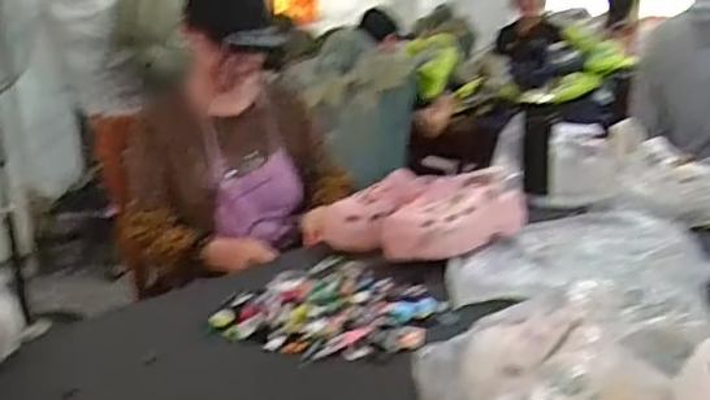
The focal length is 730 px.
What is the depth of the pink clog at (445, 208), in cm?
115.6
